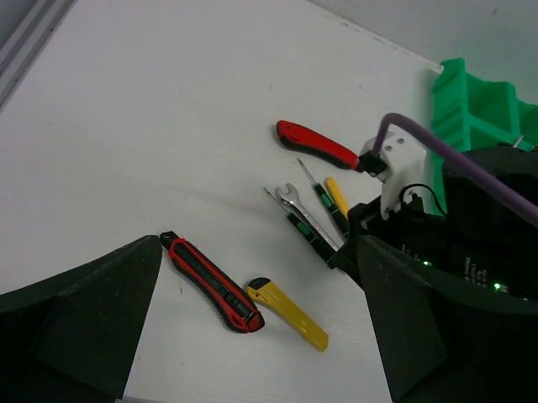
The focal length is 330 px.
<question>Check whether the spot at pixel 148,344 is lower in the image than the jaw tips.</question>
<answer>Yes.</answer>
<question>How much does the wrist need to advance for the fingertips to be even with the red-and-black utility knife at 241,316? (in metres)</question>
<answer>0.056 meters.</answer>
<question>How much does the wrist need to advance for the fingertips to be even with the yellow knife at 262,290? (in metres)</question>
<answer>0.089 meters.</answer>
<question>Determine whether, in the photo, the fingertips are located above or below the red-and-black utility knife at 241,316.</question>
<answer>Above.</answer>
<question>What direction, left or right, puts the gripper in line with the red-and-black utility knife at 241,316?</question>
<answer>Left.</answer>
